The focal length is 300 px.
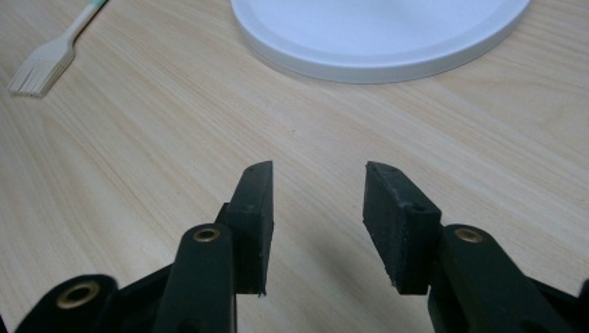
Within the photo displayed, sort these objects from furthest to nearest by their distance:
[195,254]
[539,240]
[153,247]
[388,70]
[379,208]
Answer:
1. [388,70]
2. [153,247]
3. [539,240]
4. [379,208]
5. [195,254]

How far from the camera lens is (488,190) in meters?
0.138

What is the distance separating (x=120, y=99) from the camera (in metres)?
0.203

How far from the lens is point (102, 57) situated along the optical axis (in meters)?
0.229

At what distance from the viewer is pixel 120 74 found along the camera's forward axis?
216 millimetres

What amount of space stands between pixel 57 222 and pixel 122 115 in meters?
0.073

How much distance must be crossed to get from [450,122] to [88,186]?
20.4 centimetres

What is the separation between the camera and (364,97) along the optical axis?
174mm

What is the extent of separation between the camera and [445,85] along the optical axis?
17.0 cm

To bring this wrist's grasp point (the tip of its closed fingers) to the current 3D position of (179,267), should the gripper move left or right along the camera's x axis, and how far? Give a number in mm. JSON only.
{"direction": "left", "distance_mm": 30}

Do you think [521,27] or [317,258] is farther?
[521,27]

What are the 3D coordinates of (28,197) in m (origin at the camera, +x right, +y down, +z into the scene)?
(-0.155, 0.018, 0.175)

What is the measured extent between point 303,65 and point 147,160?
107mm

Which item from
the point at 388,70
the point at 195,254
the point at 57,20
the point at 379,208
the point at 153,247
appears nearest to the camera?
the point at 195,254

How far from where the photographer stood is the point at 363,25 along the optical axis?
0.189 metres

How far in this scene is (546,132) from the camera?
0.486ft

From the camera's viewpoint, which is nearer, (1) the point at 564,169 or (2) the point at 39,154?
(1) the point at 564,169

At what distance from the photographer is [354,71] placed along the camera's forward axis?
17.3cm

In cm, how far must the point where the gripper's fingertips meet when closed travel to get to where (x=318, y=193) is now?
3.8

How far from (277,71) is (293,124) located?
44 mm

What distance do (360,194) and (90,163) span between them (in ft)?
0.520

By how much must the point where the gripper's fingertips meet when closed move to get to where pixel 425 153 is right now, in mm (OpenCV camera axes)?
(58, -13, 40)

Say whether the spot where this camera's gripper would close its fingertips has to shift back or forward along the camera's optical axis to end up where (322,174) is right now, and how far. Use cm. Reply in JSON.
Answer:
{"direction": "forward", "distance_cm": 4.2}

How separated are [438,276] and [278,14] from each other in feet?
0.636

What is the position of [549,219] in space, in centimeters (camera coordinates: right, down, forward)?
(11.0, 2.3, 12.9)

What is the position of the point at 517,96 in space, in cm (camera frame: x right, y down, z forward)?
(11.9, -3.7, 16.0)

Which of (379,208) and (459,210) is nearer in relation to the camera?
(379,208)
